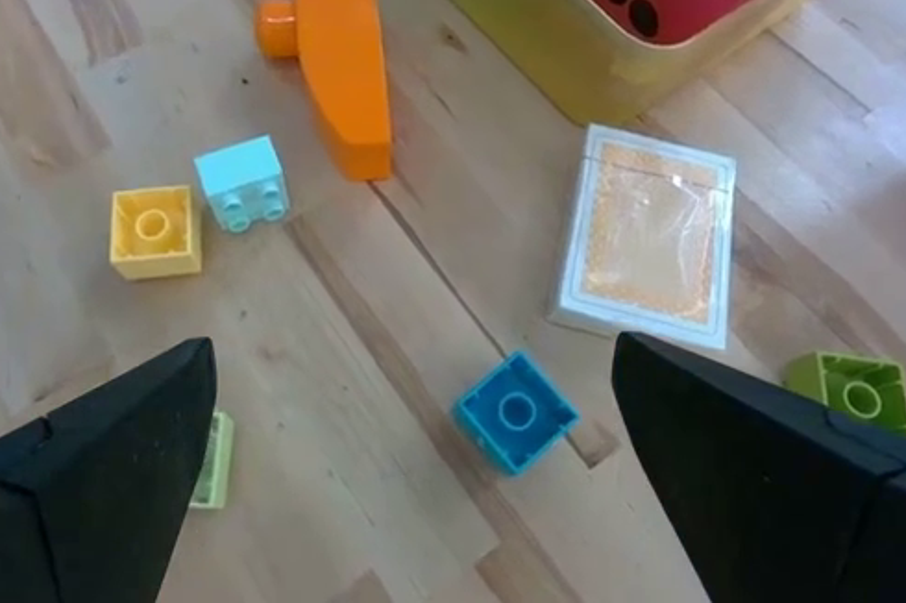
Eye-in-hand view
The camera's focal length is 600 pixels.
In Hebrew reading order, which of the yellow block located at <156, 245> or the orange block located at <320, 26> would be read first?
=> the orange block
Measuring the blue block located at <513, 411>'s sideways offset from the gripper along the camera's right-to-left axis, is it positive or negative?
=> negative
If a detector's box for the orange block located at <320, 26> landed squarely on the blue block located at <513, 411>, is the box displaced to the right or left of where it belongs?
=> right
